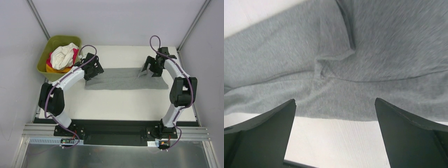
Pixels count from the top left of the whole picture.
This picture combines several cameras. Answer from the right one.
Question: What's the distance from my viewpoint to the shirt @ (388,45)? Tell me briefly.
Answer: Roughly 0.179 m from the viewpoint.

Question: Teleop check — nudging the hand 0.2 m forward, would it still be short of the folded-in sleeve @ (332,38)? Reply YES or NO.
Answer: NO

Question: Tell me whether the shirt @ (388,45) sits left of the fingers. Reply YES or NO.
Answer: NO

